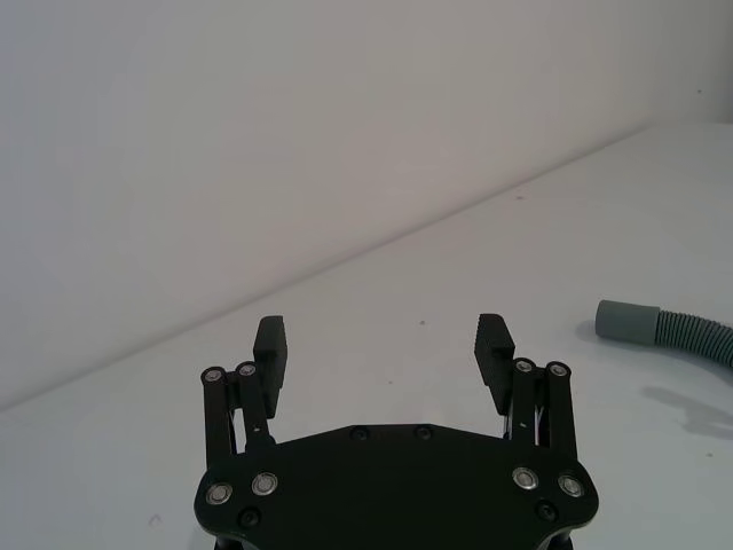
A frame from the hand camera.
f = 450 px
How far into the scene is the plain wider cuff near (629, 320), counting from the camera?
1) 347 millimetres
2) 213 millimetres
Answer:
1
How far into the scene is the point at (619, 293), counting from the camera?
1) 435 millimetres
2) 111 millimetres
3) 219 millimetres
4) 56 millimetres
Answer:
1
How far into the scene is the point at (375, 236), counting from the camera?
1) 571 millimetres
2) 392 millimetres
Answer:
1
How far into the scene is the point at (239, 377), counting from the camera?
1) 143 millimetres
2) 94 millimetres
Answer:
1
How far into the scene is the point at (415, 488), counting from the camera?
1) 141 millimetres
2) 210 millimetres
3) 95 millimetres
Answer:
3
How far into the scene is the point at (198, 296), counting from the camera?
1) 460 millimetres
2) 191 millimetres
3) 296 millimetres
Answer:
1
